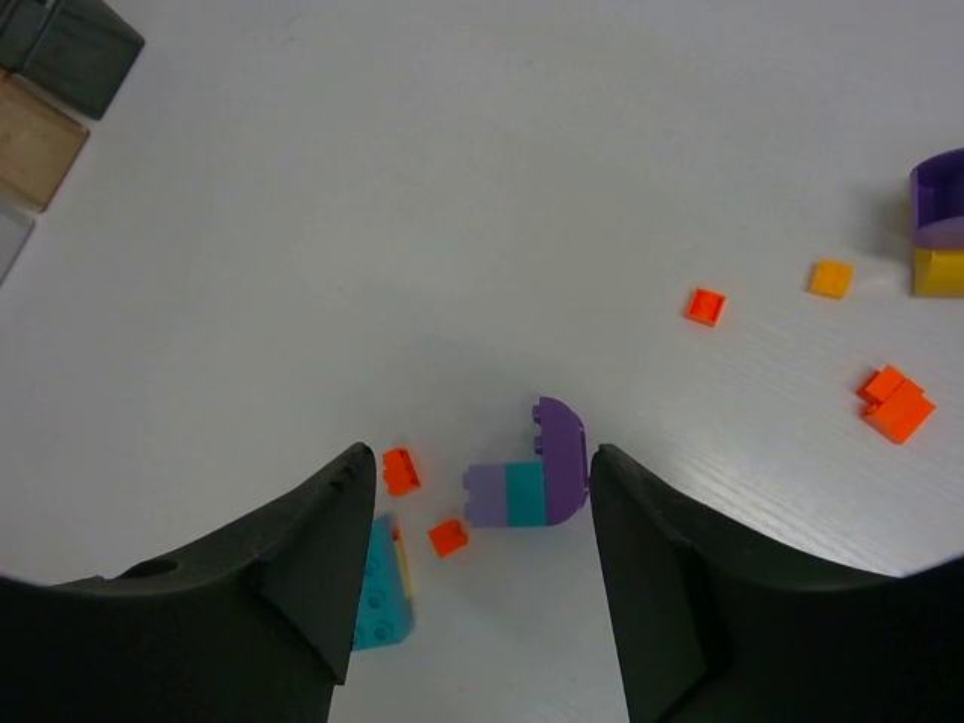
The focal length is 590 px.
If a tape measure were stretched from the yellow brick near [832, 279] to the purple-teal lego near [561, 440], which way would it unroll in the image, right or left?
Answer: left
Would sliding the yellow brick near [832, 279] a little leftward in the image bring it nearer to the purple-teal lego near [561, 440]?
Answer: yes
In standard image coordinates, where y grows downward, which of the yellow brick near [832, 279] or the small teal block near [523, 475] has the smaller y value?
Answer: the yellow brick
